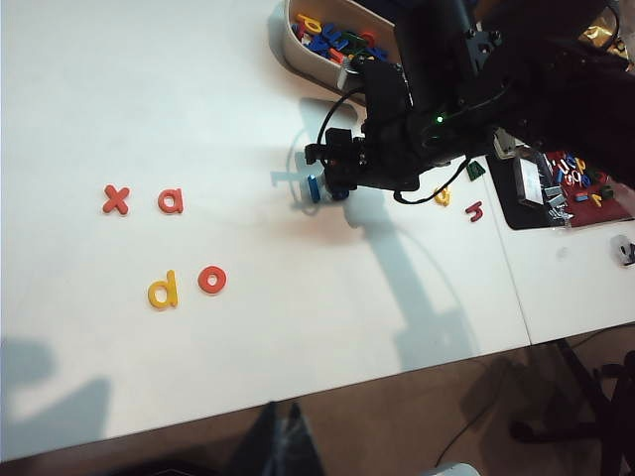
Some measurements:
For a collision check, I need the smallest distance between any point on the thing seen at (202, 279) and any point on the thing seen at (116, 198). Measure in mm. roughly 83mm
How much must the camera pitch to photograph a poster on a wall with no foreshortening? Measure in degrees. roughly 57 degrees
